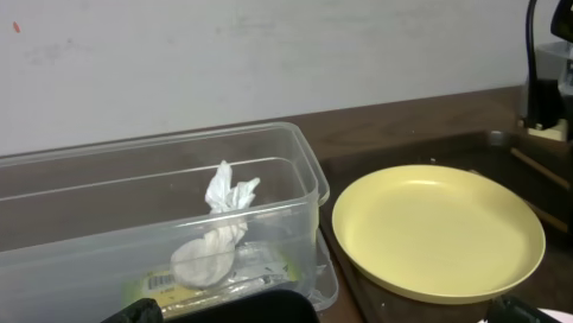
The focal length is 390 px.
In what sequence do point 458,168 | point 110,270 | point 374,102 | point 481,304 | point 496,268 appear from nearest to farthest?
point 110,270
point 481,304
point 496,268
point 458,168
point 374,102

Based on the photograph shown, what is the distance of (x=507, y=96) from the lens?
2.050 ft

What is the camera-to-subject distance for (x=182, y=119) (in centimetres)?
59.5

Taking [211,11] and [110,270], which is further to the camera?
[211,11]

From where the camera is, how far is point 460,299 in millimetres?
271

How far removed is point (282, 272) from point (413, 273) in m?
0.108

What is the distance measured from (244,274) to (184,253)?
51 mm

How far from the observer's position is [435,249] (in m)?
0.326

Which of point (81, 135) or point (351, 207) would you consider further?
point (81, 135)

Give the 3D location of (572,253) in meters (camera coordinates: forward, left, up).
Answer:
(0.307, -0.249, -0.080)

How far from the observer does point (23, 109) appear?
556 mm

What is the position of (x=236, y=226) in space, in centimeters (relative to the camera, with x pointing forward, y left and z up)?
(24.1, 3.0, -4.0)

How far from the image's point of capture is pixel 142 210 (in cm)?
36.9

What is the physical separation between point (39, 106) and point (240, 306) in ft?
1.516

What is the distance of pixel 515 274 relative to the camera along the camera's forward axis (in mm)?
286

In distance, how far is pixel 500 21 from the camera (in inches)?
23.87

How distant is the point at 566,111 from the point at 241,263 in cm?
27.9

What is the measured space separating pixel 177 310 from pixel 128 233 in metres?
0.078

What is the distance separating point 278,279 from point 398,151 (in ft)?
0.812

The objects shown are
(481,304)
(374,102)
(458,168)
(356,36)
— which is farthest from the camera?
(374,102)

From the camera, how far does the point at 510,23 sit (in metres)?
0.610

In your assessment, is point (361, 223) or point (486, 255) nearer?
point (486, 255)

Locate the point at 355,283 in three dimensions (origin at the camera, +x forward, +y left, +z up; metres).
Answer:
(0.302, -0.056, -0.098)
